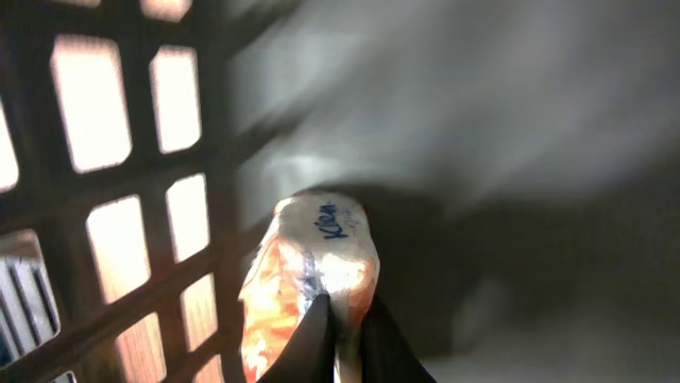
Depth to the point at (640, 70), please. No need to be exact. Don't use digits.
Answer: eight centimetres
Work out how far the point at (328, 285) is from the camera's viewpoint. No need to be exact. Don't use digits.
Answer: eight centimetres
What's the depth to the point at (320, 188)? No need to be exact. Don't use digits.
Answer: eleven centimetres
Say whether the point at (574, 140) is located less than 19 centimetres from the camera that shot this. (yes/no)
Answer: yes
From this vantage point, how far off is the point at (430, 161)? No need to be exact. Don't use digits.
Answer: ten centimetres
I'd like the distance from the camera to the point at (624, 126). No need to be exact. Don't use digits.
Answer: nine centimetres
what is distance of the point at (466, 226) to the camera
No need to be exact. Don't use digits.
Answer: eleven centimetres
